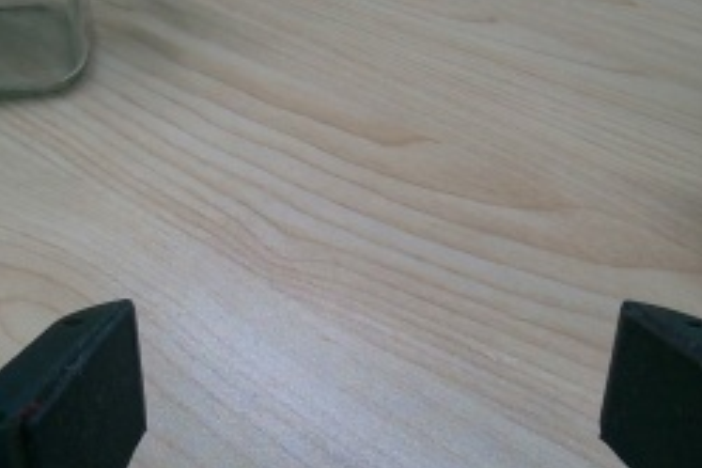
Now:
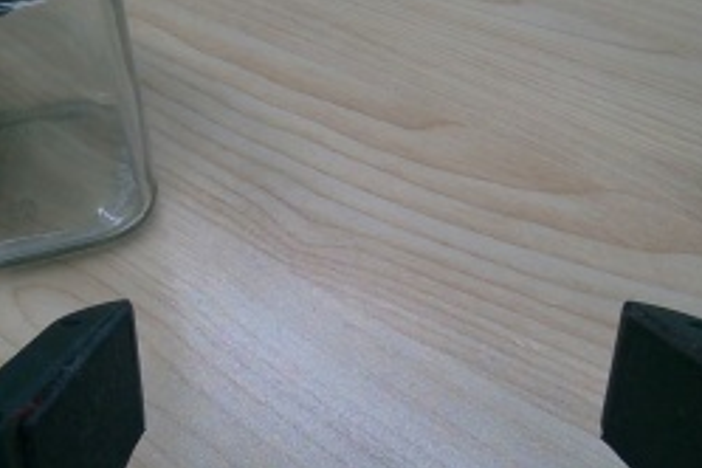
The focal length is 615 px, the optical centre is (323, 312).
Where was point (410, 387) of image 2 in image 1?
[384, 399]
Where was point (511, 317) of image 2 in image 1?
[483, 330]
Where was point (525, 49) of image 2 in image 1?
[500, 67]
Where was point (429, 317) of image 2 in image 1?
[404, 330]
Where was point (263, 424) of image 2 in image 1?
[240, 436]
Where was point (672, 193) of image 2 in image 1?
[639, 209]
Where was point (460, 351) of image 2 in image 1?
[434, 363]
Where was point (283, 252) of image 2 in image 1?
[261, 266]
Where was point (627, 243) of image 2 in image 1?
[595, 259]
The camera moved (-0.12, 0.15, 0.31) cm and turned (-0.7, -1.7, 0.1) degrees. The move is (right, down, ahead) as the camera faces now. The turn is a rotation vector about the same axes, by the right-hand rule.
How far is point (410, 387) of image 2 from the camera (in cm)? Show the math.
In image 1: (384, 399)
Lens distortion: small
Without the rotation = (384, 399) rotated by (0.7, 1.7, -0.1) degrees = (403, 392)
Parallax in x = 403 - 410 = -7 px, too small to triangulate
Depth ≈ 13.8 cm
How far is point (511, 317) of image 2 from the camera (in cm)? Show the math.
In image 1: (483, 330)
Lens distortion: small
Without the rotation = (483, 330) rotated by (0.7, 1.7, -0.1) degrees = (503, 322)
Parallax in x = 503 - 511 = -8 px, too small to triangulate
Depth ≈ 15.2 cm
